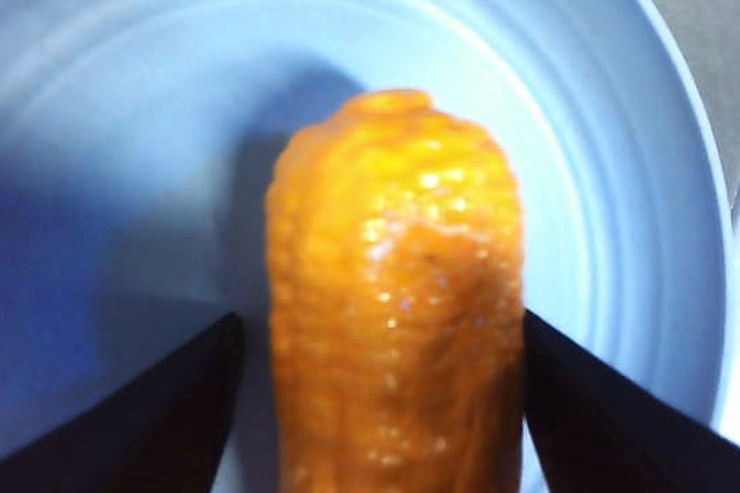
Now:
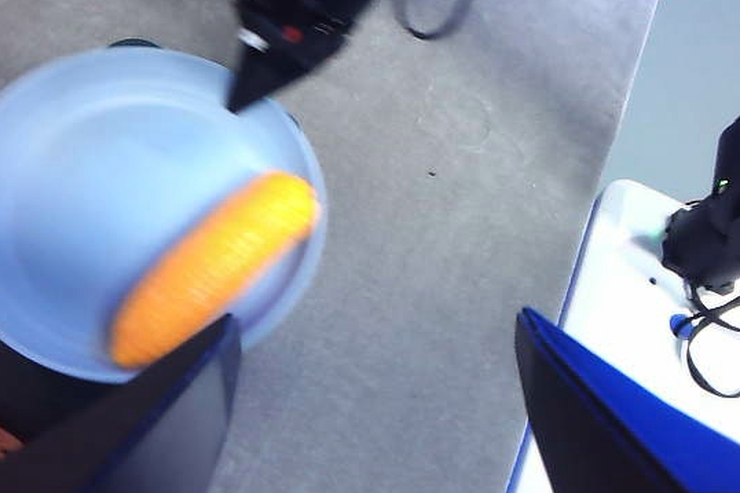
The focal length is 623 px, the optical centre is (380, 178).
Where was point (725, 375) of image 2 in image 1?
out of view
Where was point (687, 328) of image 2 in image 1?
out of view
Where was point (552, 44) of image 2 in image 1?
out of view
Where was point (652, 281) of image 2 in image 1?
out of view
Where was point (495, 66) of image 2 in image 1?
out of view
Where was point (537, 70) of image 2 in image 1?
out of view
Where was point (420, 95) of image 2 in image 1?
out of view
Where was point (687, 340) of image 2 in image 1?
out of view
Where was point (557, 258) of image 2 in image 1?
out of view
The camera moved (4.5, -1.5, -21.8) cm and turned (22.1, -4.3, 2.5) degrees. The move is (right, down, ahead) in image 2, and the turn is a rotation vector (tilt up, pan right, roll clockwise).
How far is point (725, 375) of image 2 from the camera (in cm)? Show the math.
Match in image 1: out of view, so can't triangulate
Depth ≈ 45.6 cm
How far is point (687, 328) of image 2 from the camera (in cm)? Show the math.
Match in image 1: out of view, so can't triangulate
Depth ≈ 46.8 cm
